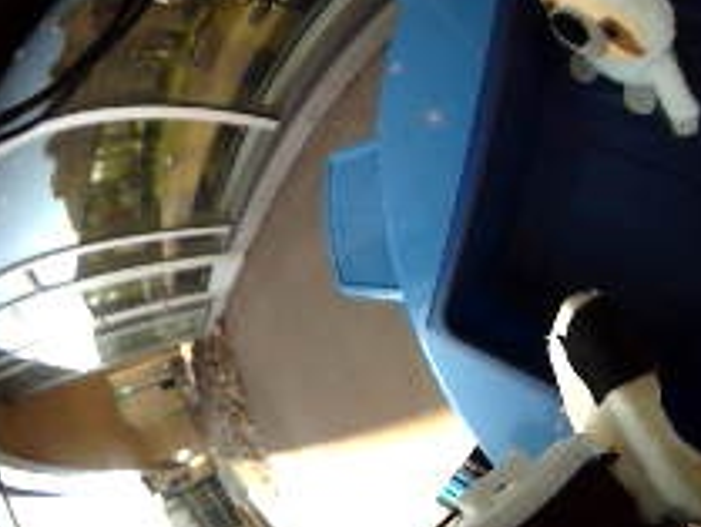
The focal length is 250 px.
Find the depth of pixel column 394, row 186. Approx. 0.300 metres.
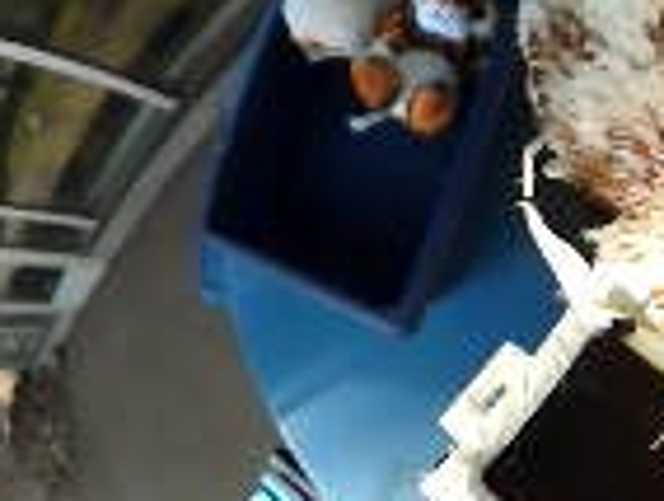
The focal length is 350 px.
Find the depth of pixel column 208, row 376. Approx. 1.617 metres.
